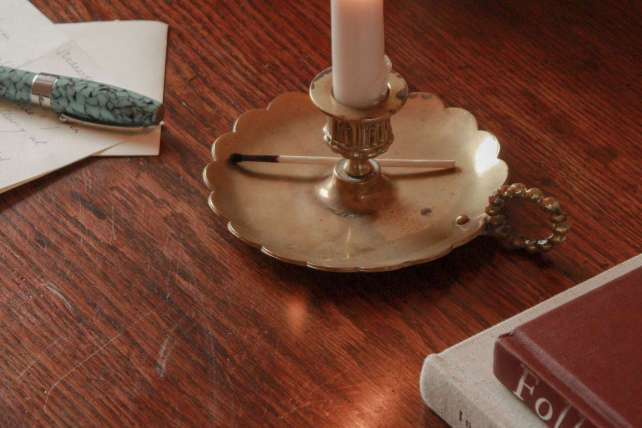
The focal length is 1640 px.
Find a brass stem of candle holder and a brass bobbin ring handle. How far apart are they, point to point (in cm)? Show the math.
Brass stem of candle holder: pixel (357, 126), depth ≈ 72.7 cm
Brass bobbin ring handle: pixel (505, 228), depth ≈ 74.1 cm
Offset in the image plane ≈ 8.1 cm
Depth offset = 74.1 − 72.7 = 1.4 cm
Distance = √(offset in the image plane² + depth offset²) = √(8.1² + 1.4²) = 8.2 cm
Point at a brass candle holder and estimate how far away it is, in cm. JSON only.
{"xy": [361, 186], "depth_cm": 76.1}
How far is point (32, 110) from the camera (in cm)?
81.9
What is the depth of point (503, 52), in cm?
86.4
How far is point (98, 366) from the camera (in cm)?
69.3
